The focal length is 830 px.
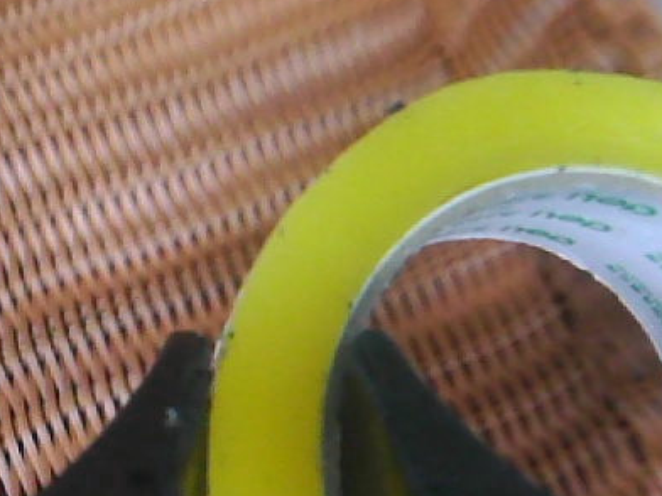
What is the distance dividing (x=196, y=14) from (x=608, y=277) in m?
0.152

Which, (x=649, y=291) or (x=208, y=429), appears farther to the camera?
(x=649, y=291)

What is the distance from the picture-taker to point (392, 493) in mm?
83

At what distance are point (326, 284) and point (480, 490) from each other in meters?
0.043

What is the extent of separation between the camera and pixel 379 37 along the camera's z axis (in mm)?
253

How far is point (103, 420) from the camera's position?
23.8 cm

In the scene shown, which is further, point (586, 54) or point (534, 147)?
point (586, 54)

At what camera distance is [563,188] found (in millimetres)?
126

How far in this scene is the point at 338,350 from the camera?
0.112 m

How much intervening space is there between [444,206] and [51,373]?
162mm

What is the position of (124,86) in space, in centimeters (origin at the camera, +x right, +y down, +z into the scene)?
(-6.4, -5.0, 25.3)

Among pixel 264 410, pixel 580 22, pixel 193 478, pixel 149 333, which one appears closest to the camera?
pixel 193 478

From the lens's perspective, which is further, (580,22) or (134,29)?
(134,29)

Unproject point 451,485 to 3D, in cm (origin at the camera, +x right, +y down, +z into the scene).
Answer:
(1.1, 2.1, 7.7)

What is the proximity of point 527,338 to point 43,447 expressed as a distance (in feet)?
0.460

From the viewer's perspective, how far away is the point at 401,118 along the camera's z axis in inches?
4.78

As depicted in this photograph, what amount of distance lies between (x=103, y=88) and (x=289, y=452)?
0.176 meters

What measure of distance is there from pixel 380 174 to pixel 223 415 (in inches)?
1.55

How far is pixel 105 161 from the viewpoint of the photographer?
9.83 inches

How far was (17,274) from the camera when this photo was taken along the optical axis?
9.65 inches

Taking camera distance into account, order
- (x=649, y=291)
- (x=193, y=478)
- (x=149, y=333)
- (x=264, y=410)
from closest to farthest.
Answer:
(x=193, y=478) → (x=264, y=410) → (x=649, y=291) → (x=149, y=333)

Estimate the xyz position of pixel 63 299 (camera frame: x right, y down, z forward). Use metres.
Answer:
(-0.079, 0.015, 0.243)

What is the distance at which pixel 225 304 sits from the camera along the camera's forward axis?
240 millimetres
